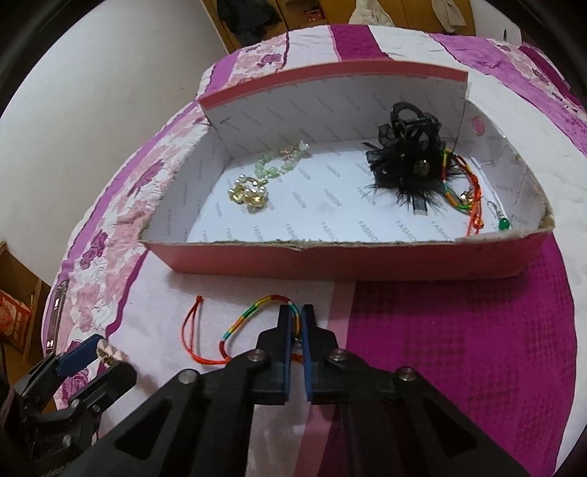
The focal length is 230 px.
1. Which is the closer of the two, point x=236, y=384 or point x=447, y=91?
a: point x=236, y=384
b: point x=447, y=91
a
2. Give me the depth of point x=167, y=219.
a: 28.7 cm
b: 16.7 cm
b
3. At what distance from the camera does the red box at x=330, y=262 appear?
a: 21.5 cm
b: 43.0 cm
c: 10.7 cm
c
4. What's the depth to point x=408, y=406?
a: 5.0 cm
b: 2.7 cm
a
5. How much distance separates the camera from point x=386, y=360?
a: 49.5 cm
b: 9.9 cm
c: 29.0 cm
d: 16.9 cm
b
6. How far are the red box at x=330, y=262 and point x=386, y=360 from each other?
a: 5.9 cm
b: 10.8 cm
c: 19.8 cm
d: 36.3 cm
a
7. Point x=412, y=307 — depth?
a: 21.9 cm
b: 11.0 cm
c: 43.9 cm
b
